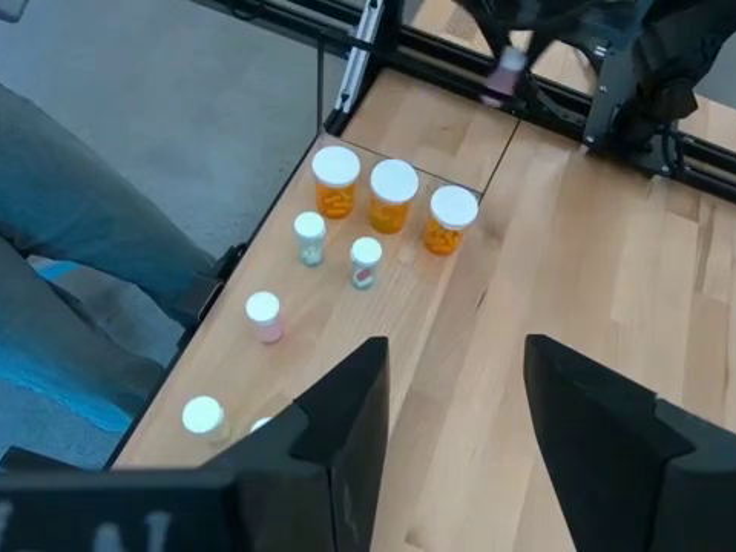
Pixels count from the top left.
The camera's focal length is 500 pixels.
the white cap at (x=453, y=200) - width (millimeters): 44
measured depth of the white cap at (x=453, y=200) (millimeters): 475
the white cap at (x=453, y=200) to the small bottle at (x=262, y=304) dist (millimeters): 199
